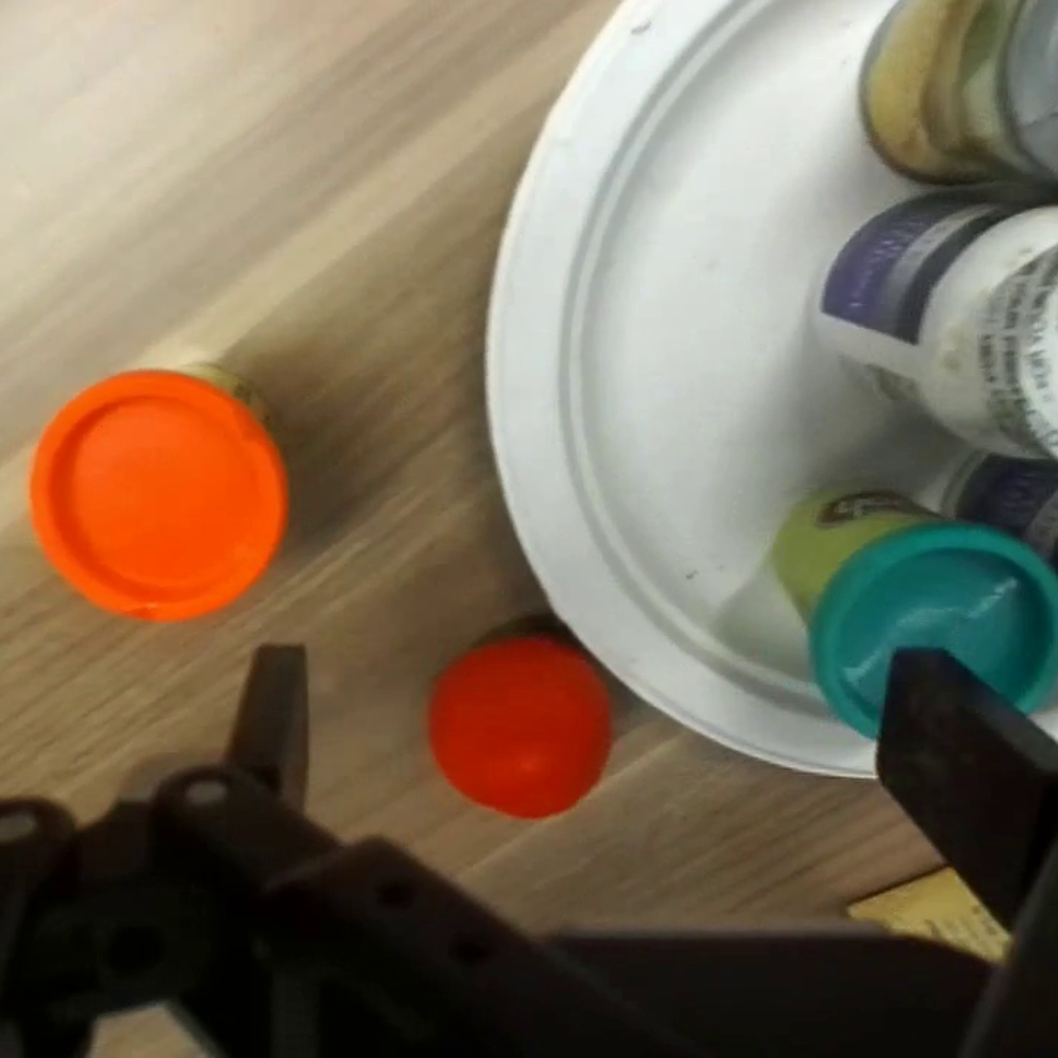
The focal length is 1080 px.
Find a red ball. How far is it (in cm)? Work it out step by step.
Position in the image: (519, 728)
Opposite edges: (463, 652), (584, 797)
Apparent size = sqrt((584 - 463)^2 + (797 - 652)^2) = 189 px
True size ≈ 4.4 cm
Depth = focal length * true size / apparent size = 1080 * 4.4 / 189 = 25.1 cm
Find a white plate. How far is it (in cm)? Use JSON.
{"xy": [685, 368], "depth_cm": 25.7}
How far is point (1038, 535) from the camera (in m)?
0.227
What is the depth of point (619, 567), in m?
0.258
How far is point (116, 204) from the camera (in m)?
0.249
